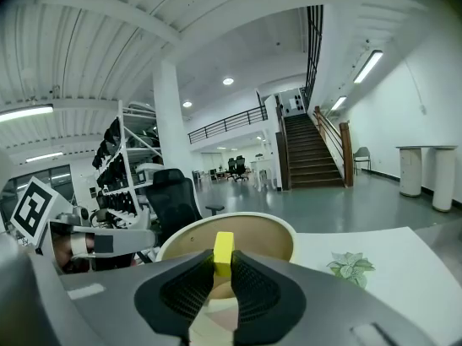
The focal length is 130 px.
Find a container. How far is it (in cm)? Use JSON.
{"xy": [252, 238], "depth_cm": 21.5}
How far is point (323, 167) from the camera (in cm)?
247.6
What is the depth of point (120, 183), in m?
1.69
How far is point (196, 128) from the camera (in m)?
6.75
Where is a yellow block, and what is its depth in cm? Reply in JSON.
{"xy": [222, 251], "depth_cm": 8.5}
